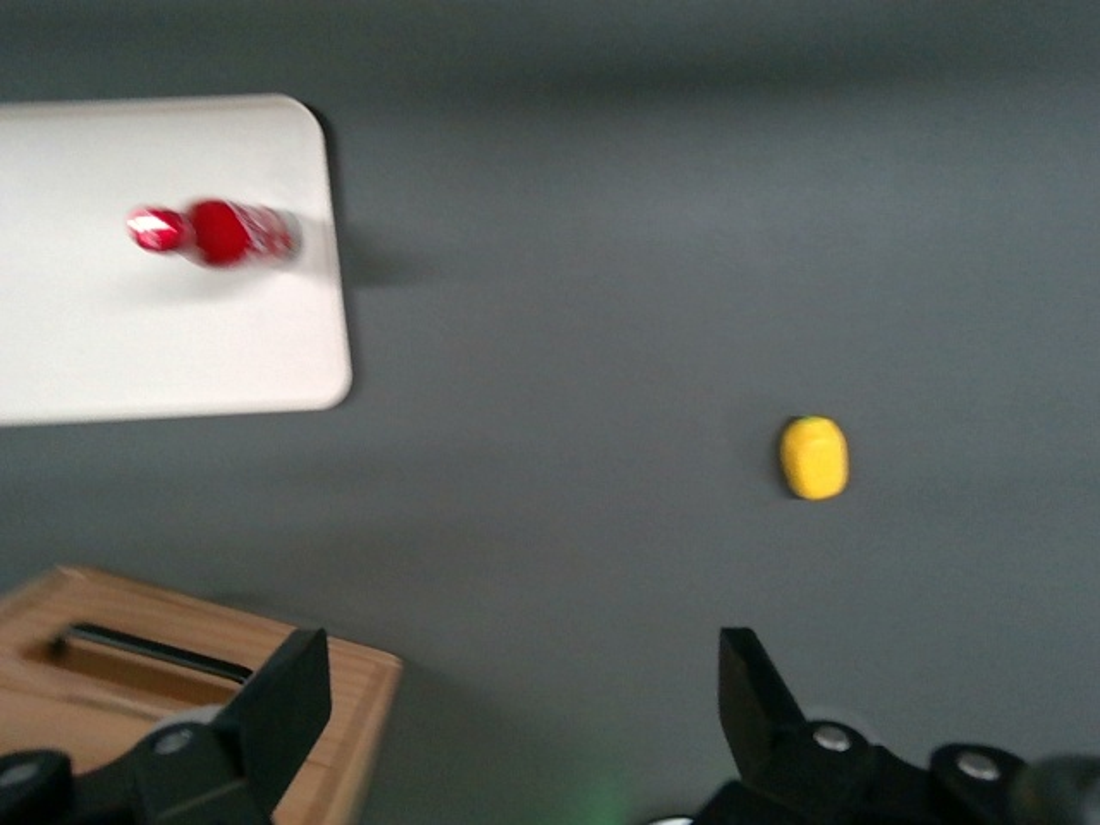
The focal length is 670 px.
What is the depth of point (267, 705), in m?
0.112
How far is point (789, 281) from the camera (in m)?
0.594
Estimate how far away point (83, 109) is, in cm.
54.7
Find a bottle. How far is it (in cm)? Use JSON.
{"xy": [219, 232], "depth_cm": 45.0}
